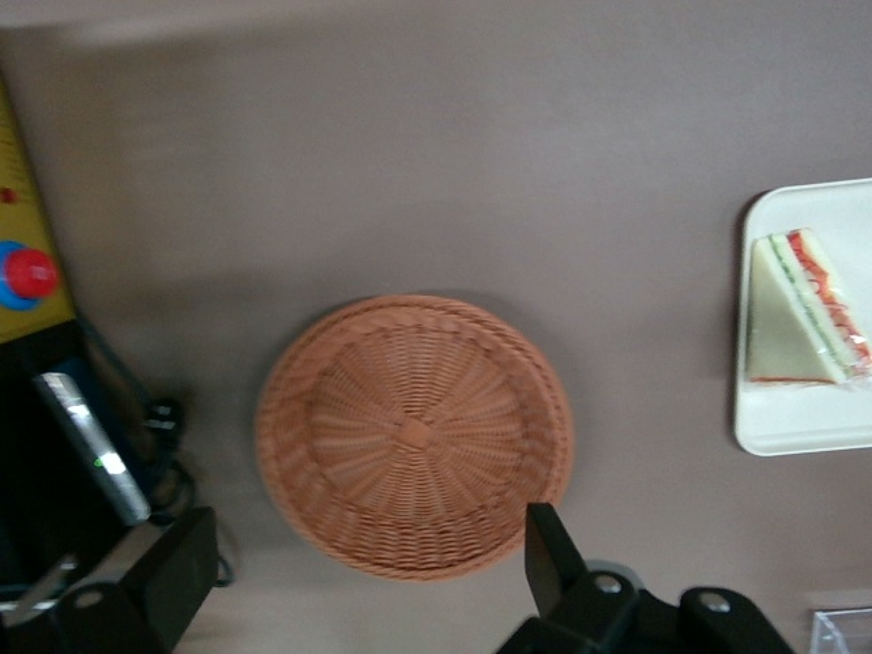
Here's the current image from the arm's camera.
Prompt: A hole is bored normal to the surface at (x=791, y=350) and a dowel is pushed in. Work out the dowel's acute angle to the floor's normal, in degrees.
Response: 86 deg

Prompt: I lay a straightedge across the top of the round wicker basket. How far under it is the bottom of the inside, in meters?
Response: 0.043 m

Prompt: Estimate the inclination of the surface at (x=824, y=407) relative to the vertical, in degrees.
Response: 88 deg

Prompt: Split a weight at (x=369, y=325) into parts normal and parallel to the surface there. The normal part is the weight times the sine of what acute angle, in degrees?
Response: 38 deg

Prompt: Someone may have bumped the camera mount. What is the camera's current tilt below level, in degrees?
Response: 75 deg

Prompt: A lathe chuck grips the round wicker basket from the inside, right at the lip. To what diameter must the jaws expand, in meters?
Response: 0.272 m

